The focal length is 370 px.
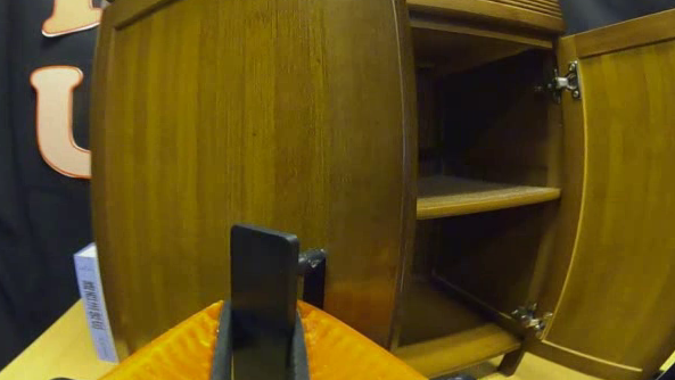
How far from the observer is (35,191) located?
61.0 cm

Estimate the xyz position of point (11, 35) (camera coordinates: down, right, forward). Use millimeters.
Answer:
(-369, -729, 506)

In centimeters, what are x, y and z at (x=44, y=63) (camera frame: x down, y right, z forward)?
(-28.9, -62.4, 55.2)

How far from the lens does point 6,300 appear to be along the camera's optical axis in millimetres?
627

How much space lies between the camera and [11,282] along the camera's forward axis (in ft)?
2.058

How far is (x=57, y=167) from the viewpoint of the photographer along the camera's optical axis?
61.3 centimetres

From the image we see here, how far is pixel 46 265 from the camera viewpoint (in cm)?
65.4

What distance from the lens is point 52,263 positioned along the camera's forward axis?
65.9cm

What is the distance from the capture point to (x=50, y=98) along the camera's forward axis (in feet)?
1.875

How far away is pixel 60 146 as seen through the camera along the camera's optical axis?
0.605 meters

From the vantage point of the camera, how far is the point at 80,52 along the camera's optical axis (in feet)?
1.881

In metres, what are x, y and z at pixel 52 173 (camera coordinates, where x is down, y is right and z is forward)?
(-0.012, -0.607, 0.616)
